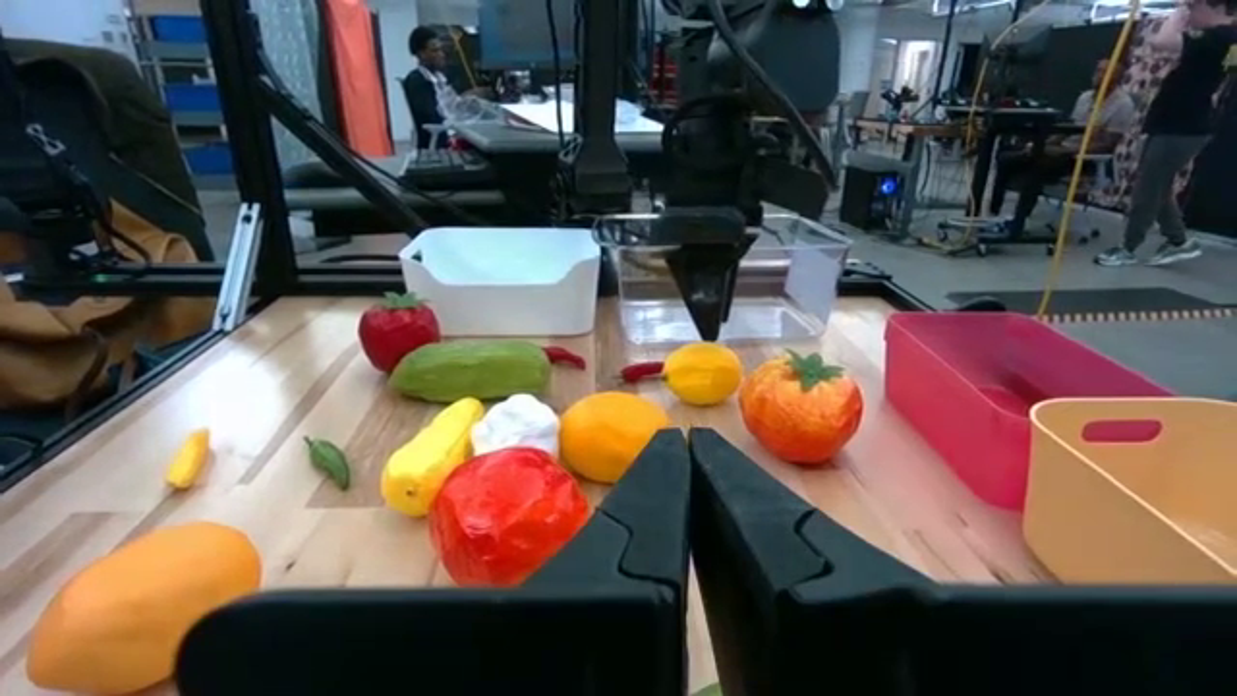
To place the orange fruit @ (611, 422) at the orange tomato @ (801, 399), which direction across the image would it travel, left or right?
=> right
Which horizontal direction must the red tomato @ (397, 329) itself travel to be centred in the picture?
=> right
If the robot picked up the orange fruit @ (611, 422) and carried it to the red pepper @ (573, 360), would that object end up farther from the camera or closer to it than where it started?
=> farther
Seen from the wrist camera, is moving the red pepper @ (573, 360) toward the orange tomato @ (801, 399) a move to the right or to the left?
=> right
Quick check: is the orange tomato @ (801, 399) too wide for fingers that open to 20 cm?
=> no
